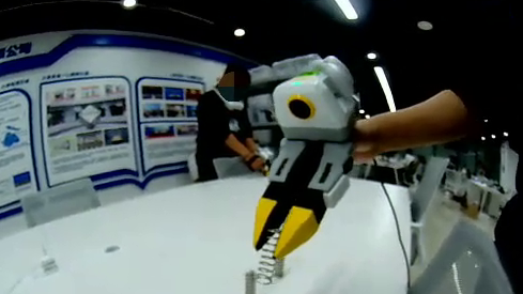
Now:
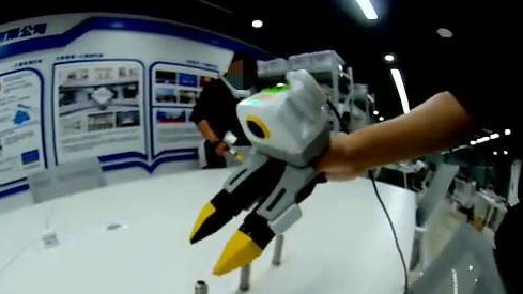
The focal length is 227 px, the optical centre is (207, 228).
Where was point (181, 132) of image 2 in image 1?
[170, 146]
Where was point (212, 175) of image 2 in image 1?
[207, 188]
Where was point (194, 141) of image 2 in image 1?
[183, 155]
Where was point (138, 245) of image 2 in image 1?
[139, 266]
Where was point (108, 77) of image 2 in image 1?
[95, 95]
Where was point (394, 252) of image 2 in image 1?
[396, 250]
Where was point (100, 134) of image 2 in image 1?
[90, 153]
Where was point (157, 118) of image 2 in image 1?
[146, 133]
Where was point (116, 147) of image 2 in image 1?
[106, 165]
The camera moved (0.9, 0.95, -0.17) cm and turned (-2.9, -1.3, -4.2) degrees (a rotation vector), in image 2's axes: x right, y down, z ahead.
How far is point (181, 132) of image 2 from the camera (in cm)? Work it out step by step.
In image 1: (170, 146)
Lens distortion: too large to triangulate
Depth ≈ 242.2 cm
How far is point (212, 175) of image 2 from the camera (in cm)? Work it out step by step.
In image 1: (207, 188)
Lens distortion: small
Without the rotation = (207, 188) rotated by (2.9, 1.3, 4.2) degrees = (216, 176)
Shift in x = 216 - 212 = 4 px, too small to triangulate
Depth ≈ 118.2 cm
